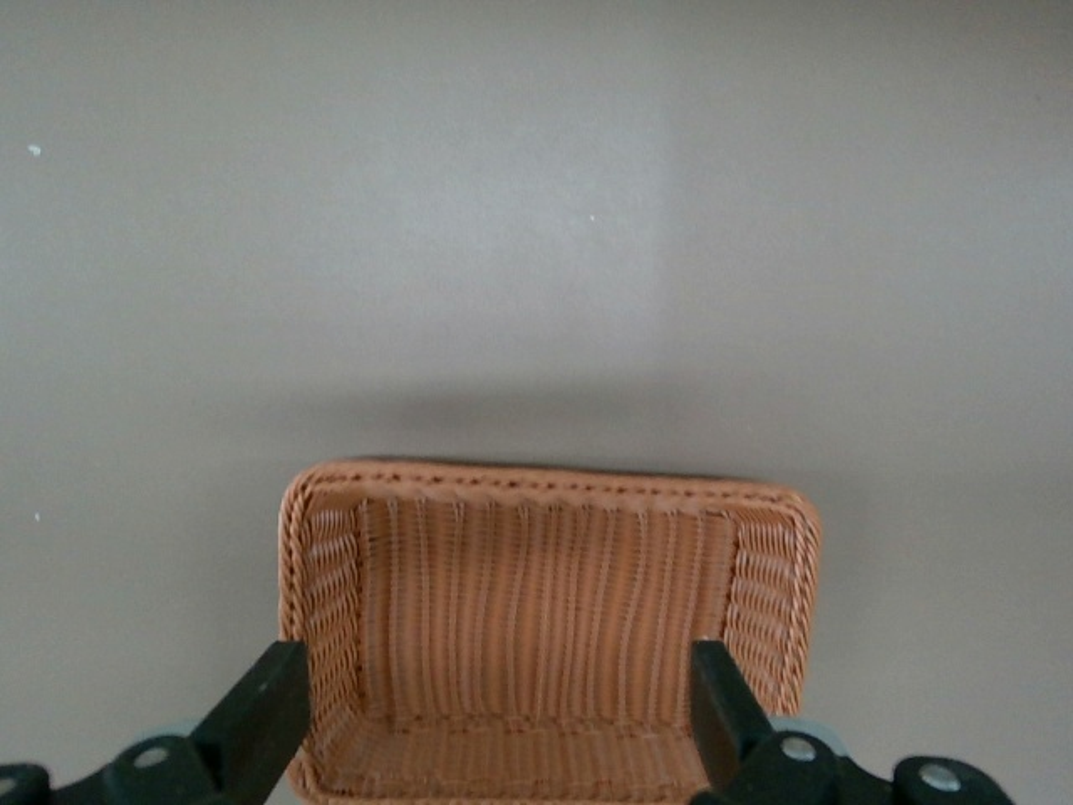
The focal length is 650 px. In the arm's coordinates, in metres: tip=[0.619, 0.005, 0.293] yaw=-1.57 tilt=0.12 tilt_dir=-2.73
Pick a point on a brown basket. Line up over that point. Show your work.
Brown basket: pixel (500, 619)
Spot straight below the gripper: (506, 416)
Offset right in the image ~ -0.009 m
Offset up in the image ~ -0.150 m
Image right, in the arm's axes = (cos(yaw), sin(yaw)) = (cos(-1.57), sin(-1.57)) = (0.001, -1.000)
Image up, in the arm's axes = (-sin(yaw), cos(yaw)) = (1.000, 0.001)
Move = offset right * image right + offset up * image up = -0.009 * (0.001, -1.000) + (-0.150) * (1.000, 0.001) = (-0.150, 0.009) m
Goal = tip + move = (0.619, 0.005) + (-0.150, 0.009) = (0.469, 0.014) m
Distance to move = sqrt((-0.150)**2 + 0.009**2) = 0.150 m
Lined up to begin with (within 0.02 m)? 0.150 >= 0.02, so no
